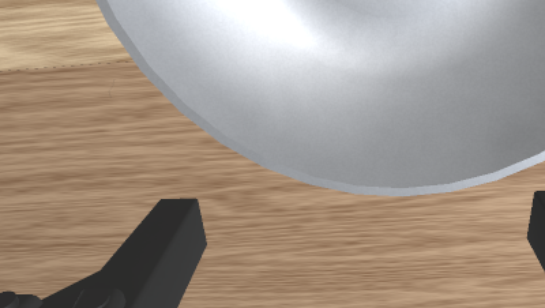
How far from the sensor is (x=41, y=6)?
0.175 m

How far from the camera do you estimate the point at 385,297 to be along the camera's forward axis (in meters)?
0.208

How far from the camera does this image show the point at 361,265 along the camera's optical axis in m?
0.201

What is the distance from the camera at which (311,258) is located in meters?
0.204

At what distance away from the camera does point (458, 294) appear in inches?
7.89

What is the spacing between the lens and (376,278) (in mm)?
203

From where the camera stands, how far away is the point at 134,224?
0.692 ft

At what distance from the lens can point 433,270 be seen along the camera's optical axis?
7.74 inches

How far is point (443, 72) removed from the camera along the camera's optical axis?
14.8cm

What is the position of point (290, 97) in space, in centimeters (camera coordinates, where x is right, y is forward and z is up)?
(0.7, 15.2, 1.9)
